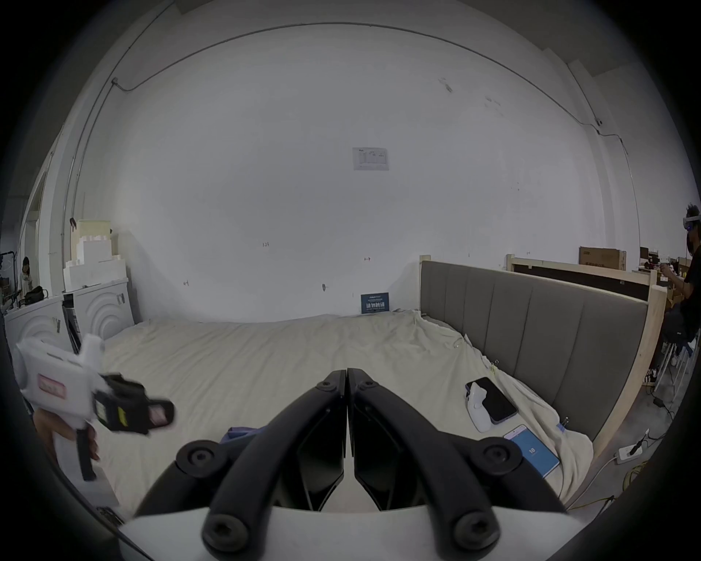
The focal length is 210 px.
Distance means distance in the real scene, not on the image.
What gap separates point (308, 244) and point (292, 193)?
0.335m

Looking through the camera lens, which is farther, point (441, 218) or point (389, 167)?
point (441, 218)

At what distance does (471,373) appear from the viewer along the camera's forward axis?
20.25 inches

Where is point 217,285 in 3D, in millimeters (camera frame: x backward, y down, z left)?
(-1172, 28, 867)

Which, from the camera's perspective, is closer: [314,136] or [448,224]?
[314,136]

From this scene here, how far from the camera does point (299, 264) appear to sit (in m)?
1.210

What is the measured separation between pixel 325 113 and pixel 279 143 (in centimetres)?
36.7

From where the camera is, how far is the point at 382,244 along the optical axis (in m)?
1.240

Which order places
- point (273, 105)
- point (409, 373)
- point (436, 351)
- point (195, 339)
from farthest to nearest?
1. point (273, 105)
2. point (195, 339)
3. point (436, 351)
4. point (409, 373)

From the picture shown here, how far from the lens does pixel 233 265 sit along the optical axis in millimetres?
1168

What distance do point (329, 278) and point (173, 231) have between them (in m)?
1.183

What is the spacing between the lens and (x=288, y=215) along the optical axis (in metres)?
1.162

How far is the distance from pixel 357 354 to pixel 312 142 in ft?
4.033

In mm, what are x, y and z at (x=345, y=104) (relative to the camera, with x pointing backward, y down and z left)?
(-1070, -1191, 33)

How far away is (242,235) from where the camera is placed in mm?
1149

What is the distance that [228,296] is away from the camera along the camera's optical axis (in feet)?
3.898

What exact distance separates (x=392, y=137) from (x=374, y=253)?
0.793 m

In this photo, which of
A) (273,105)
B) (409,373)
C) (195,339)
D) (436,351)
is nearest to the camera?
(409,373)

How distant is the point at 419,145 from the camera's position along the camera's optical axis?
1.158 metres

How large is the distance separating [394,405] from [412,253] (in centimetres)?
127.1

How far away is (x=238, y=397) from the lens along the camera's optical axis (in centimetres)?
47.9

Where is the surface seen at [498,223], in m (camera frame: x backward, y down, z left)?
(-1.288, -0.442, -1.129)

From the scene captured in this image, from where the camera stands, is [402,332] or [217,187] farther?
[217,187]
